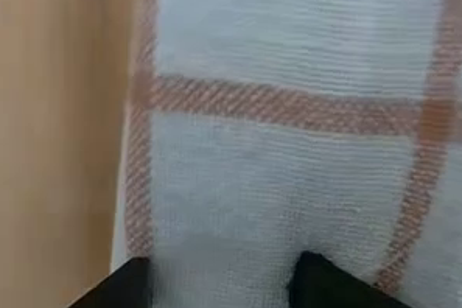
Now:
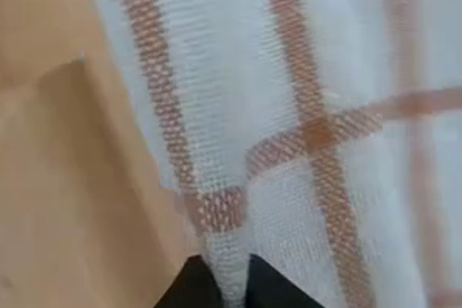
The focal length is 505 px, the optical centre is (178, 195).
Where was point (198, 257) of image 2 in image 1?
on the gripper
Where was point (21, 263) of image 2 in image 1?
out of view
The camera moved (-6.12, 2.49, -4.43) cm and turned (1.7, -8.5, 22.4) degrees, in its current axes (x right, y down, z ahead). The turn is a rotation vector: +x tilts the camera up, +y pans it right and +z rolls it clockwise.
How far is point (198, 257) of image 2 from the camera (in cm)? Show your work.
Match in image 1: it moves with the camera, so can't triangulate
Estimated depth ≈ 10.1 cm
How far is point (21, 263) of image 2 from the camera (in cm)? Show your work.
Match in image 1: out of view, so can't triangulate
Estimated depth ≈ 20.1 cm
